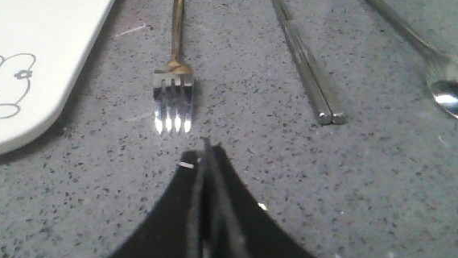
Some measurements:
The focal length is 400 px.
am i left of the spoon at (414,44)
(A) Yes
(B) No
A
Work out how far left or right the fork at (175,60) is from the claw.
1.9 cm left
